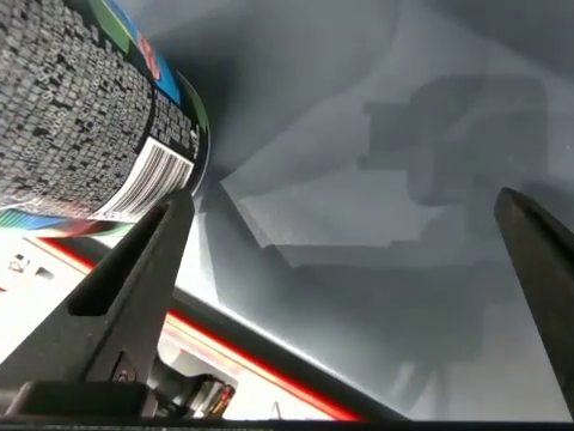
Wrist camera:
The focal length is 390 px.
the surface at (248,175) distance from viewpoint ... 5.6 inches
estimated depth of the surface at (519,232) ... 4.2 inches
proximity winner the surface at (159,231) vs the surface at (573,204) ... The surface at (159,231)
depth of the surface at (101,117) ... 3.6 inches
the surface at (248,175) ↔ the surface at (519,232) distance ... 3.5 inches
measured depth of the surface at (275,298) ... 5.4 inches
